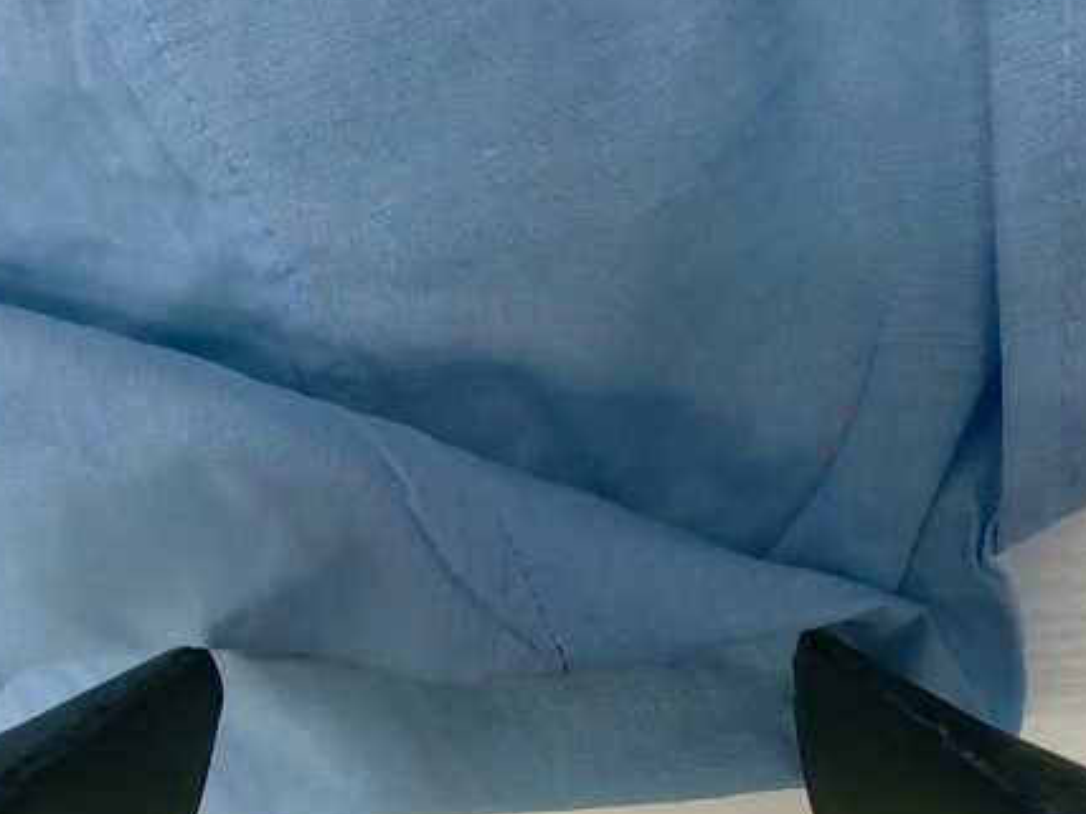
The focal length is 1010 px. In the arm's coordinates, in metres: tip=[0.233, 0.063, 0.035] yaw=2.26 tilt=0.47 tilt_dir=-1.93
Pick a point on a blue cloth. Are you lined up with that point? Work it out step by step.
Blue cloth: pixel (508, 323)
Going straight down, the gripper lands at: (502, 664)
Offset right in the picture: about 0.001 m
Offset up in the picture: about 0.051 m
Picture right, in the arm's axes = (cos(yaw), sin(yaw)) = (cos(2.26), sin(2.26)) = (-0.636, 0.772)
Picture up, in the arm's axes = (-sin(yaw), cos(yaw)) = (-0.772, -0.636)
Move = offset right * picture right + offset up * picture up = 0.001 * (-0.636, 0.772) + 0.051 * (-0.772, -0.636) = (-0.040, -0.032) m
Goal = tip + move = (0.233, 0.063) + (-0.040, -0.032) = (0.193, 0.031) m
Distance to move = sqrt((-0.040)^2 + (-0.032)^2) = 0.051 m
Lined up (within 0.02 m)? 0.051 >= 0.02, so no
